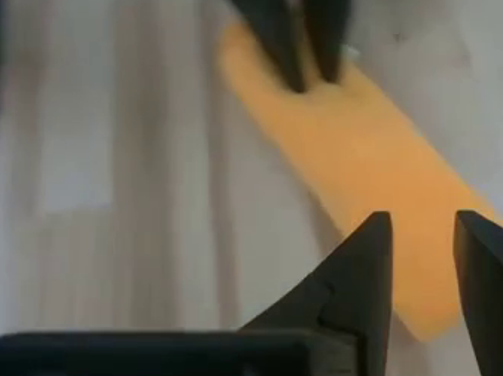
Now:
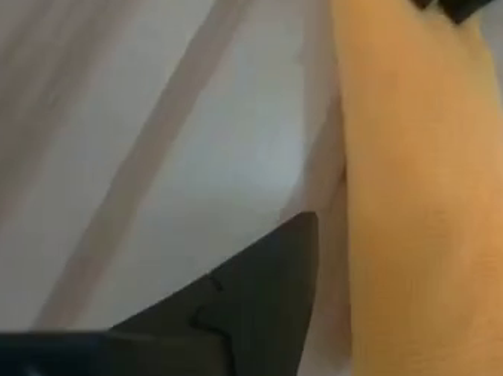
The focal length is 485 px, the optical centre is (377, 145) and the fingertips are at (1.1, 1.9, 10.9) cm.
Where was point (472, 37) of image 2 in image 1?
[353, 83]
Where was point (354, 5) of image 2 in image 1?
[270, 119]
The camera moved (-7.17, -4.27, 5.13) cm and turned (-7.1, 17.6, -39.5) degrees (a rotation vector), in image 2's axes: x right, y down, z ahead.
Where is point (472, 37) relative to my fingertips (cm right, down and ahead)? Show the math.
Same point in image 1: (353, 83)
Lens distortion: small
Without the rotation = (353, 83) rotated by (7.1, -17.6, 39.5) degrees = (277, -33)
Parallax in x = 277 - 472 = -195 px
Pixels from centre = 277 - 377 = -100 px
Depth = (focal length * move right - pixels from centre * move ahead) / parallax = (485 * (-7.17) - (-100) * 5.13) / (-195) = (-3477.45 - (-513)) / (-195) = -2964.45 / (-195) = 15.2 cm
Right of the camera = (x - centre x) * depth / focal length = (472 - 377) * 15.2 / 485 = 3.0 cm
Down from the camera = (y - centre y) * depth / focal length = (37 - 145) * 15.2 / 485 = -3.4 cm
From the fingertips = (right, down, depth) - fingertips = (3.0, -3.4, 15.2) - (1.1, 1.9, 10.9) = (1.9, -5.3, 4.3) cm
If I closed now, would that point be between the fingertips? no
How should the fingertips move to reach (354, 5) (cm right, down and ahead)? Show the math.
Same point in image 1: (270, 119)
Lens distortion: small
Without the rotation = (270, 119) rotated by (7.1, -17.6, 39.5) degrees = (176, -69)
Parallax in x = 176 - 354 = -178 px
Pixels from centre = 176 - 377 = -201 px
Depth = (focal length * move right - pixels from centre * move ahead) / parallax = (485 * (-7.17) - (-201) * 5.13) / (-178) = (-3477.45 - (-1031.13)) / (-178) = -2446.32 / (-178) = 13.7 cm
Right of the camera = (x - centre x) * depth / focal length = (354 - 377) * 13.7 / 485 = -0.6 cm
Down from the camera = (y - centre y) * depth / focal length = (5 - 145) * 13.7 / 485 = -4.0 cm
From the fingertips = (right, down, depth) - fingertips = (-0.6, -4.0, 13.7) - (1.1, 1.9, 10.9) = (-1.7, -5.9, 2.8) cm
If I closed now, would that point be between the fingertips? no
